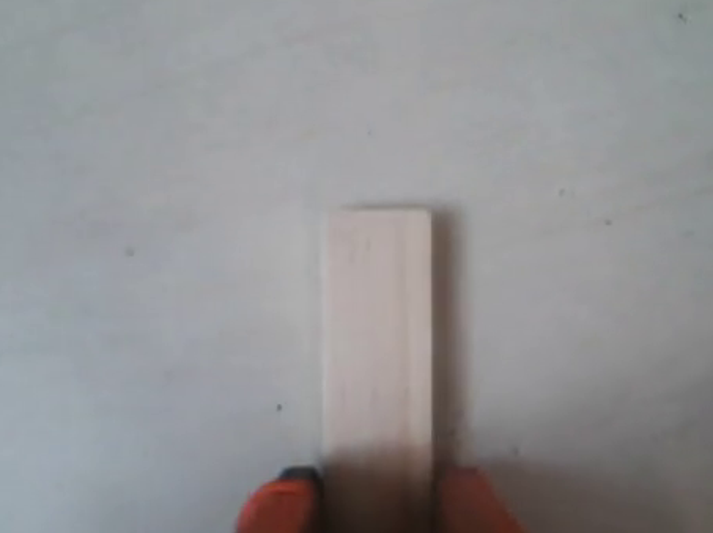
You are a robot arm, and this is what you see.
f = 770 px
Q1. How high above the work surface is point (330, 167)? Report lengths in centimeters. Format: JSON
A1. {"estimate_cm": 0.0}

